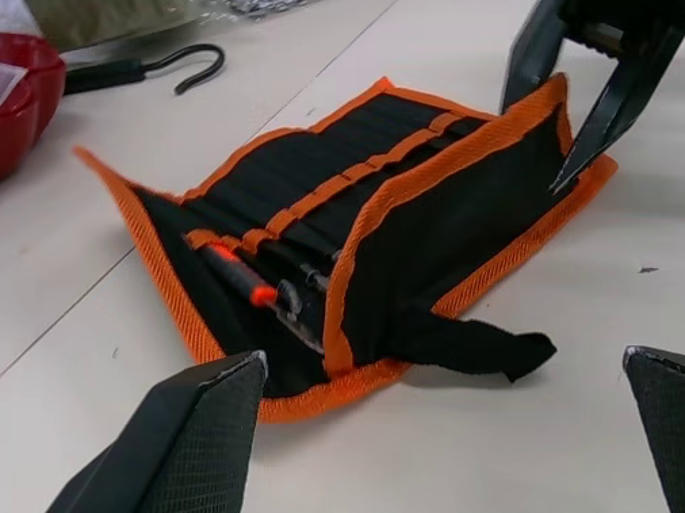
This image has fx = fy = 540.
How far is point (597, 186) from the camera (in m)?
0.235
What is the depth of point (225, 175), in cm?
27.0
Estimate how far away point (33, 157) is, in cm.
34.9
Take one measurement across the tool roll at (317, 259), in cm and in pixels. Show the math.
Physical span: about 17.7 cm
Opposite edges: (162, 296), (592, 196)
Apparent span = sqrt((592 - 162)^2 + (296 - 196)^2) = 441 px
